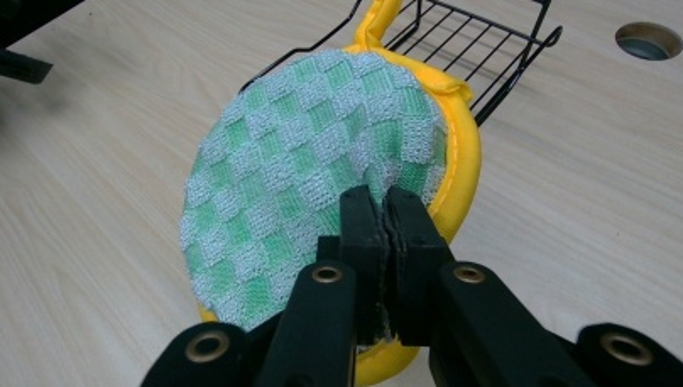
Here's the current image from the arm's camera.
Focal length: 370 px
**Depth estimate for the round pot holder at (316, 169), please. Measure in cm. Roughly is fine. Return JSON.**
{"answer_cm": 11}

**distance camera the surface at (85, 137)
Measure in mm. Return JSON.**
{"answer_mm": 337}

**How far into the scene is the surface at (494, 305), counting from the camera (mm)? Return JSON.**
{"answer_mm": 62}

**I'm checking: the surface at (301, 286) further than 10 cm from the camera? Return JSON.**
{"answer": false}

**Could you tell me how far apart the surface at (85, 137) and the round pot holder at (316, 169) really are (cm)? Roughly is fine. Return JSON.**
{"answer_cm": 32}

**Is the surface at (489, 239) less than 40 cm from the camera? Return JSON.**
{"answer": true}

